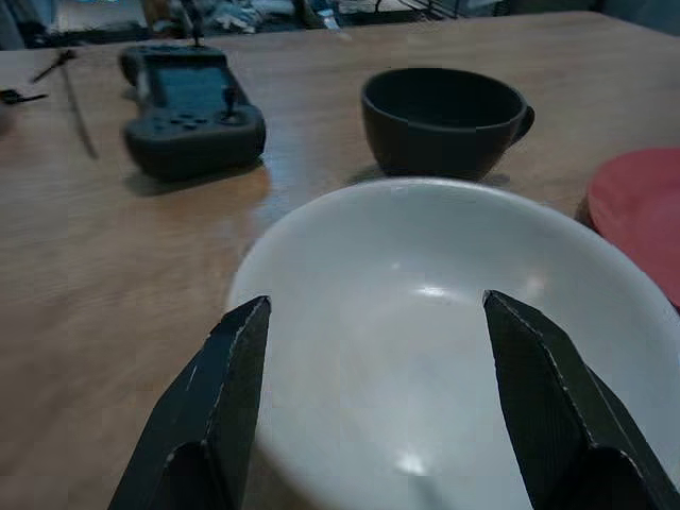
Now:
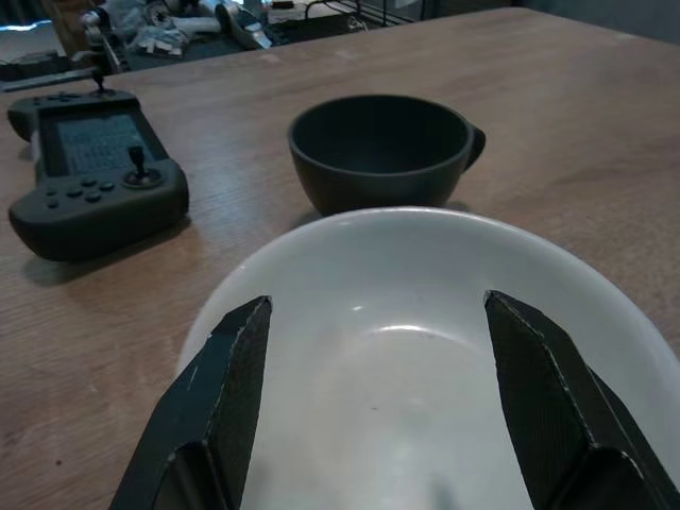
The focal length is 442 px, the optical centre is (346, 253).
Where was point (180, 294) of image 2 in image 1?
[252, 215]
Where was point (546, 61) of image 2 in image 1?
[613, 63]
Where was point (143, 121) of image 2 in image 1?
[229, 74]
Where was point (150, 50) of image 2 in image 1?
[226, 26]
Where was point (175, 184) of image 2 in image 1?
[256, 125]
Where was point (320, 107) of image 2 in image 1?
[391, 72]
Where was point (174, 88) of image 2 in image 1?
[255, 54]
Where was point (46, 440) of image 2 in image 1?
[144, 300]
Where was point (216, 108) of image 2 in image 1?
[291, 74]
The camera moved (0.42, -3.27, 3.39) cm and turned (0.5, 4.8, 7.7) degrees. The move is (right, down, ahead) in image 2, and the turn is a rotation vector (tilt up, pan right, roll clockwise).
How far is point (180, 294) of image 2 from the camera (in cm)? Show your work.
In image 1: (252, 215)
Lens distortion: small
With the camera's turn undone = (252, 215) rotated by (-0.5, -4.8, -7.7) degrees = (209, 234)
Disparity in y = 234 − 294 = -60 px
Pixels from centre = 234 − 253 = -19 px
Depth = (focal length × move down − pixels from centre × move ahead) / disparity = (442 × (-3.27) − (-19) × 3.39) / (-60) = (-1445.34 − (-64.41)) / (-60) = -1380.93 / (-60) = 23.0 cm
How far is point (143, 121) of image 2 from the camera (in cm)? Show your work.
In image 1: (229, 74)
Lens distortion: small
With the camera's turn undone = (229, 74) rotated by (-0.5, -4.8, -7.7) degrees = (165, 94)
Disparity in y = 94 − 121 = -27 px
Pixels from centre = 94 − 253 = -159 px
Depth = (focal length × move down − pixels from centre × move ahead) / disparity = (442 × (-3.27) − (-159) × 3.39) / (-27) = (-1445.34 − (-539.01)) / (-27) = -906.33 / (-27) = 33.6 cm
